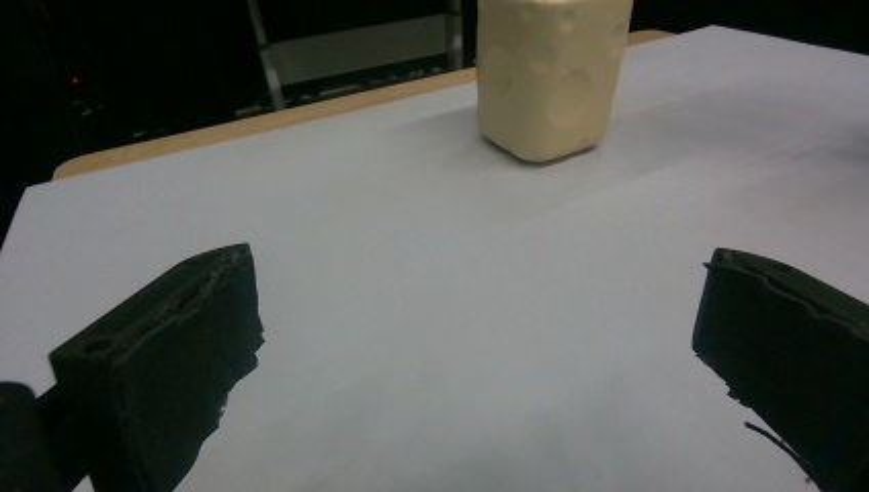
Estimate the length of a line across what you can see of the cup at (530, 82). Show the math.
True size ≈ 9.7 cm
Edges: (478, 82), (615, 82)
Size in pixels = 615 − 478 = 137 px
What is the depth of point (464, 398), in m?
0.186
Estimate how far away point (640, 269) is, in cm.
24.1
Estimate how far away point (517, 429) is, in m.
0.174
